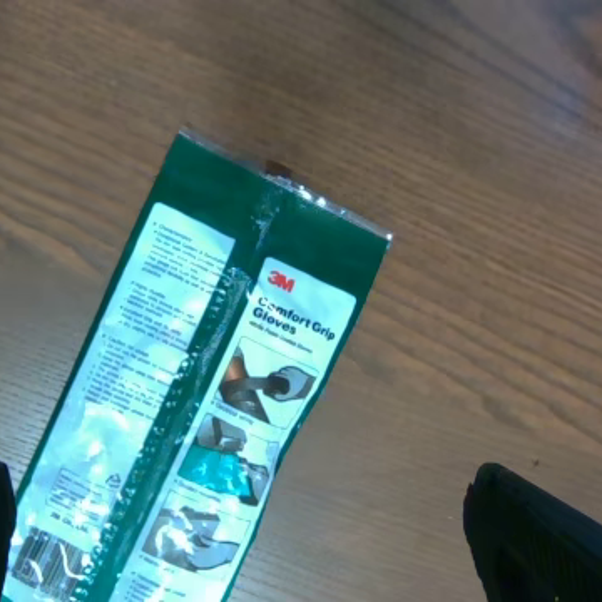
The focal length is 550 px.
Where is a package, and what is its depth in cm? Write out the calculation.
Pixel: (229, 308)
Edges: (77, 359), (285, 451)
Apparent size = √((285 − 77)² + (451 − 359)²) = 227 px
Real size ≈ 12.9 cm
Depth = focal length × real size / apparent size = 550 × 12.9 / 227 = 31.3 cm
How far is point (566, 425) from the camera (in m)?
0.34
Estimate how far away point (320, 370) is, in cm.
31.2
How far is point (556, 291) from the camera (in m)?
0.34
